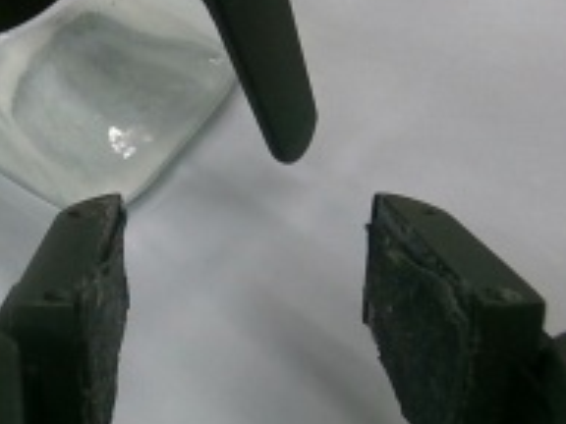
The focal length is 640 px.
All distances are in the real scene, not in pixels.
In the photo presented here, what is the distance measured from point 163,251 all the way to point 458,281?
0.094 m

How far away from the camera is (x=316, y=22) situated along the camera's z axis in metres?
0.194

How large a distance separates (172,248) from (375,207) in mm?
71

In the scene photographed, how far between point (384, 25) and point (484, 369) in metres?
0.135

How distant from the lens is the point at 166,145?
0.573ft

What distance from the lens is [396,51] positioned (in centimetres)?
18.4

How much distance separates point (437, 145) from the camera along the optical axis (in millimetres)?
166

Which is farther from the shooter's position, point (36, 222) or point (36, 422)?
point (36, 222)

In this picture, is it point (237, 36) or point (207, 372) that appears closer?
point (237, 36)

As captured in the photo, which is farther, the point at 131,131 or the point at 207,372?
the point at 131,131

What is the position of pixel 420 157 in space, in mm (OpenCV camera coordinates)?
(33, -14, 164)

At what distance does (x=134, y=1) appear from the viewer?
0.683ft

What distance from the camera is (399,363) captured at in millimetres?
93

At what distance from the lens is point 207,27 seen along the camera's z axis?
0.648ft

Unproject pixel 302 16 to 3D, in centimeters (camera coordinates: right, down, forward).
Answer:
(0.5, -5.9, 19.6)

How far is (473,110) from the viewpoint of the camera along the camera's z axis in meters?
0.171

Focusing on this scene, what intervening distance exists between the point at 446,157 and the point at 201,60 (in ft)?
0.251

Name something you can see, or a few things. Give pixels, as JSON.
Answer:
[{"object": "clear glass jar", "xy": [45, 48]}]
